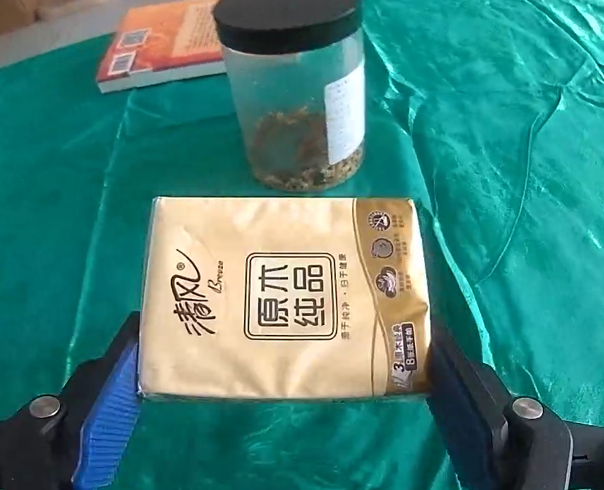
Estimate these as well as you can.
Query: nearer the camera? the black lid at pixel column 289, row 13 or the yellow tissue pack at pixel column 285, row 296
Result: Looks like the yellow tissue pack.
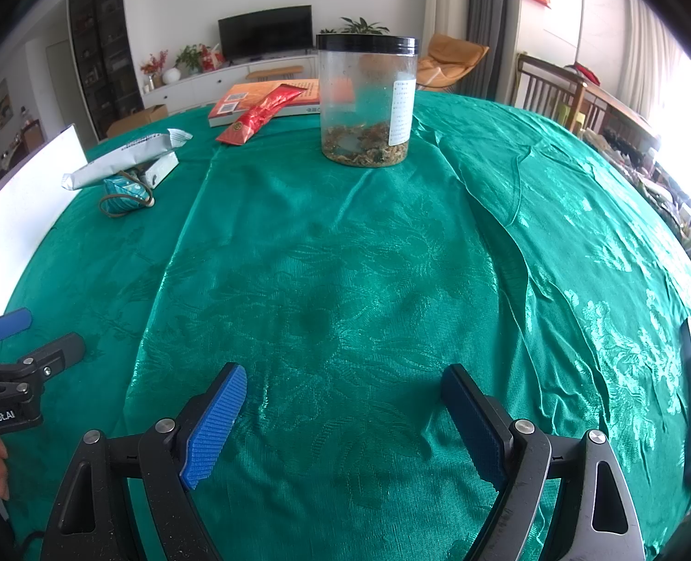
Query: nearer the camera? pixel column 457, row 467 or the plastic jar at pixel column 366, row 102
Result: Looks like pixel column 457, row 467.
